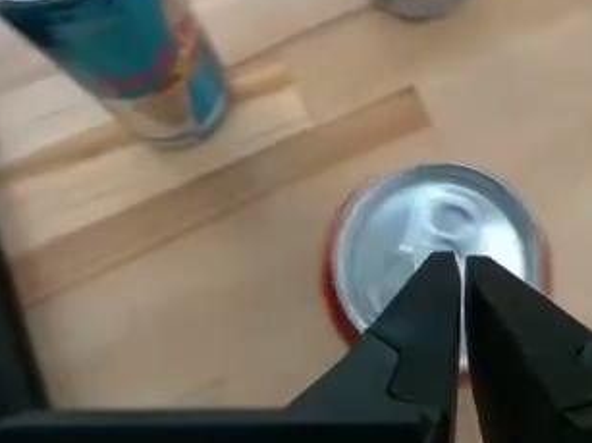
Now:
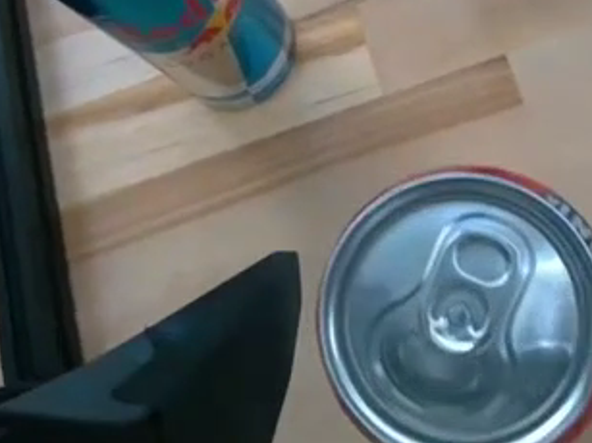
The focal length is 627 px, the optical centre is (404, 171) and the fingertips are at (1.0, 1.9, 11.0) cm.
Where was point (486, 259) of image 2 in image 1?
[452, 219]
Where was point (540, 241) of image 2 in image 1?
[487, 204]
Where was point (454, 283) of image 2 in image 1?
[432, 238]
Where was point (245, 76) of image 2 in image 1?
[195, 116]
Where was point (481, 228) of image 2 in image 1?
[445, 199]
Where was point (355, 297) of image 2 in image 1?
[362, 259]
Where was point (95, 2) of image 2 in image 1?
[87, 58]
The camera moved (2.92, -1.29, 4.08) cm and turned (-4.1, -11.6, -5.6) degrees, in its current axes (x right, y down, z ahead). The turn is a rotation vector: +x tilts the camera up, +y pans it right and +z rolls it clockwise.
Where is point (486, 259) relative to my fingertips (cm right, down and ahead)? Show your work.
Same point in image 1: (452, 219)
Lens distortion: small
Corrected for the turn = (452, 219) rotated by (4.1, 11.6, 5.6) degrees = (580, 186)
Disparity in x = 580 - 486 = 94 px
Pixels from centre = 580 - 404 = 176 px
Depth = (focal length * move right - pixels from centre * move ahead) / disparity = (627 * 2.92 - 176 * 4.08) / 94 = (1830.84 - 718.08) / 94 = 1112.76 / 94 = 11.8 cm
Right of the camera = (x - centre x) * depth / focal length = (486 - 404) * 11.8 / 627 = 1.5 cm
Down from the camera = (y - centre y) * depth / focal length = (259 - 171) * 11.8 / 627 = 1.7 cm
Offset = (right, down, depth) - fingertips = (1.5, 1.7, 11.8) - (1.0, 1.9, 11.0) = (0.5, -0.2, 0.8) cm
Between the fingers? maybe
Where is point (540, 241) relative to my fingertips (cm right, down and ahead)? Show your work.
Same point in image 1: (487, 204)
Lens distortion: small
Corrected for the turn = (487, 204) rotated by (4.1, 11.6, 5.6) degrees = (620, 174)
Disparity in x = 620 - 540 = 80 px
Pixels from centre = 620 - 404 = 216 px
Depth = (focal length * move right - pixels from centre * move ahead) / disparity = (627 * 2.92 - 216 * 4.08) / 80 = (1830.84 - 881.28) / 80 = 949.56 / 80 = 11.9 cm
Right of the camera = (x - centre x) * depth / focal length = (540 - 404) * 11.9 / 627 = 2.6 cm
Down from the camera = (y - centre y) * depth / focal length = (241 - 171) * 11.9 / 627 = 1.3 cm
Offset = (right, down, depth) - fingertips = (2.6, 1.3, 11.9) - (1.0, 1.9, 11.0) = (1.6, -0.6, 0.9) cm
Between the fingers? maybe
